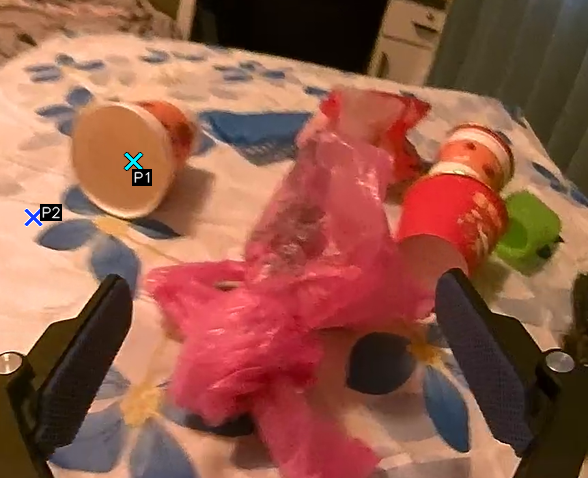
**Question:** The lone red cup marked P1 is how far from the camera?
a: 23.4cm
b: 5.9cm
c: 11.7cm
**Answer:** a

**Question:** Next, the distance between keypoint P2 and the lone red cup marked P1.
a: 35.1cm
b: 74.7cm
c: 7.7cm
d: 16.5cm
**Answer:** c

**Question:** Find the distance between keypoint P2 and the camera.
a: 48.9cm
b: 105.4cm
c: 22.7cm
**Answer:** c

